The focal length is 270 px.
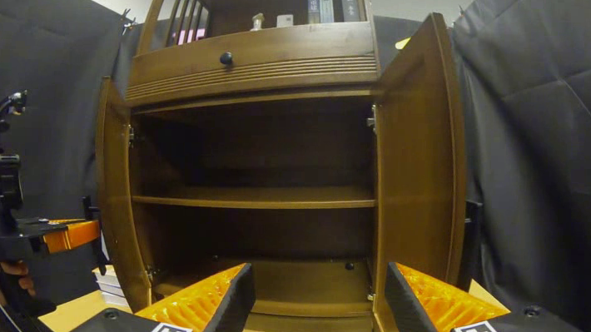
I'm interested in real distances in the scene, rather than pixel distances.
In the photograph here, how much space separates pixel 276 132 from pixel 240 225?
38.1 cm

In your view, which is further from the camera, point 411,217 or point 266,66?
point 266,66

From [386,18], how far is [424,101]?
144.0cm

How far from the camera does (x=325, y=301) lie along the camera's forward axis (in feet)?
1.81

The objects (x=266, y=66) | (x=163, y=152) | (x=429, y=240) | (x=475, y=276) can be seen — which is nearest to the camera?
(x=429, y=240)

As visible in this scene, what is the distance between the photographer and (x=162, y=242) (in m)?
0.63

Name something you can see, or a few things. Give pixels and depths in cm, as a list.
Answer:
- brown wooden shoe cabinet (255,57): 46.4 cm

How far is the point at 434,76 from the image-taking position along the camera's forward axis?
0.18m

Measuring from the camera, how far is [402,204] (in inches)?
12.28

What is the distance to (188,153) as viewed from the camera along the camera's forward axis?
0.79m

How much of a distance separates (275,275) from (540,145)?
0.97m

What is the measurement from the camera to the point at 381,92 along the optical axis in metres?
0.39

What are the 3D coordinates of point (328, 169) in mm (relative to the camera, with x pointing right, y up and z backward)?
(101, -12, -821)

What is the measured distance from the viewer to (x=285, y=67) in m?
0.45

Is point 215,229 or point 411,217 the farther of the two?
point 215,229

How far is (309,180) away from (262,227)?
0.25 metres

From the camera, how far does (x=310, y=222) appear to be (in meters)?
0.86

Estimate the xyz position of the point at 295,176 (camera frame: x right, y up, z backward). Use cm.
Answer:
(-0.2, -3.9, -83.6)
